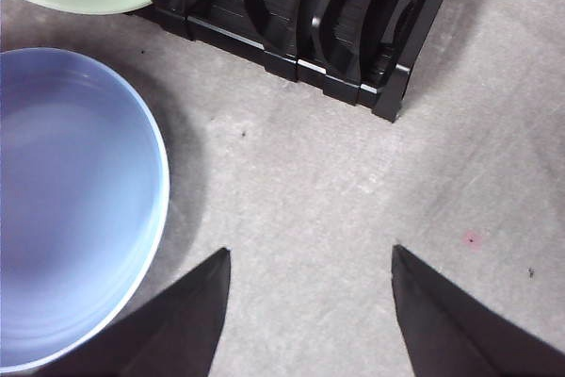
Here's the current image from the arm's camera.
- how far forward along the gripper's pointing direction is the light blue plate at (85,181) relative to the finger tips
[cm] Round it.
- 16 cm
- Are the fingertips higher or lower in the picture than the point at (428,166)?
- lower
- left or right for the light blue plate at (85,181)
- left
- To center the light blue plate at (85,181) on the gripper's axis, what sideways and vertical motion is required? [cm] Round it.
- 15 cm left, 5 cm down
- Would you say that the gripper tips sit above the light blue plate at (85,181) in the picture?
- no
